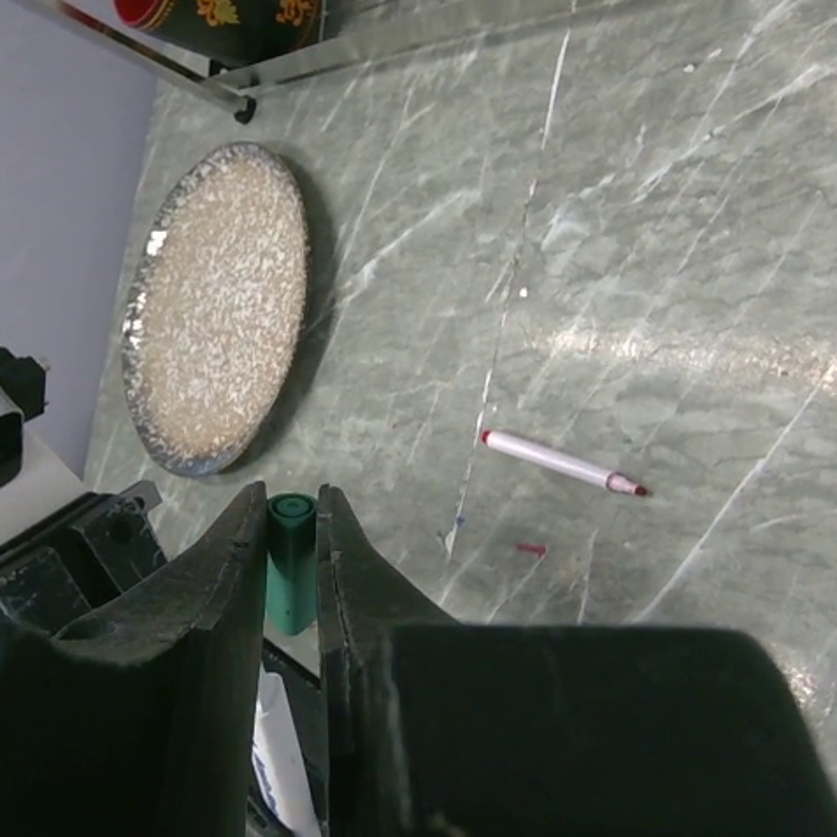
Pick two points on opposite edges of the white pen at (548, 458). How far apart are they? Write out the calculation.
Physical size ≈ 8.6 cm
Endpoints: (481, 434), (648, 493)
Size in the image = √((648 - 481)² + (493 - 434)²) = 177 px
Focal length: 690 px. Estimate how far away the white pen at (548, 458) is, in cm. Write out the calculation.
Depth = focal length · physical size / size in the image = 690 · 8.6 / 177 = 33.5 cm
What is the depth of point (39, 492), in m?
0.229
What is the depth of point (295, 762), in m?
0.184
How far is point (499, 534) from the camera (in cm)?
35.3
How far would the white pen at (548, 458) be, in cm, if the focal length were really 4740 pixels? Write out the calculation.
Depth = focal length · physical size / size in the image = 4740 · 8.6 / 177 = 230.3 cm
